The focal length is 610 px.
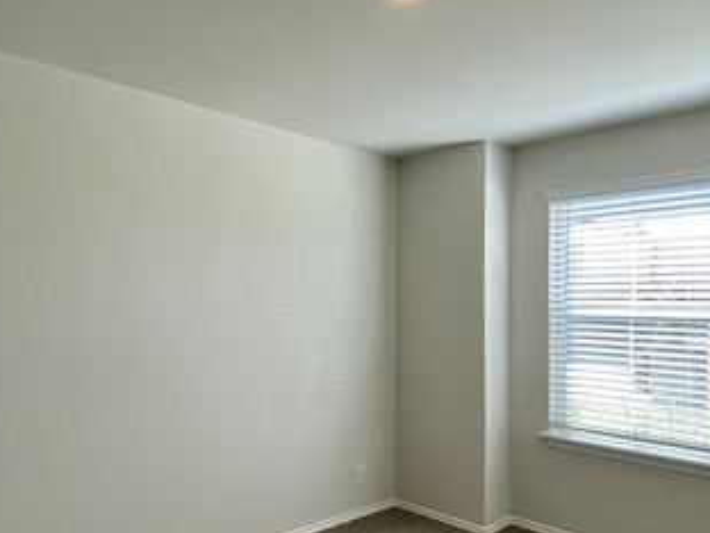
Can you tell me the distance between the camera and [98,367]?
2766 mm

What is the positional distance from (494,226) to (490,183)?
268 millimetres

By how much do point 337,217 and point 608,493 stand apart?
225 cm

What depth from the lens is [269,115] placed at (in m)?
3.35

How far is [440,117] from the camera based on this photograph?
338 cm

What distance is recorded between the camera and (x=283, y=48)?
8.16 ft

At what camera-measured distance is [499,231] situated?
154 inches

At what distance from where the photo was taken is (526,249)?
3.92 m

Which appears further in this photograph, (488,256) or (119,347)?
(488,256)

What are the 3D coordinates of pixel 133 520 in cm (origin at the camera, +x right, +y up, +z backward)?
(-107, -123, -284)

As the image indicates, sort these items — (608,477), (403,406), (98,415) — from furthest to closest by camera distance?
(403,406), (608,477), (98,415)

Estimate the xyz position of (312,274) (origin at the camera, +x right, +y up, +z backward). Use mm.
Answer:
(-265, -63, -3743)

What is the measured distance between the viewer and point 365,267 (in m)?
4.08

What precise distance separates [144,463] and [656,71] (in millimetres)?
2937

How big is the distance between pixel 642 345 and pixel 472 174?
1.40m

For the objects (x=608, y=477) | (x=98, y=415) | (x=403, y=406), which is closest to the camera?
(x=98, y=415)

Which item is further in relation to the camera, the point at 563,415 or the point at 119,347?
the point at 563,415

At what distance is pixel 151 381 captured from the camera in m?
2.95

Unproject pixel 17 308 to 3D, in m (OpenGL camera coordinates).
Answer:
(-1.43, -0.19, -2.53)

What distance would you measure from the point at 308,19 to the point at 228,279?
5.00 ft

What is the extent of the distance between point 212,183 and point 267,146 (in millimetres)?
450

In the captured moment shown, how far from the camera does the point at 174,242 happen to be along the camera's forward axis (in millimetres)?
3081

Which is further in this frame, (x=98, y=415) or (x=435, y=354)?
(x=435, y=354)
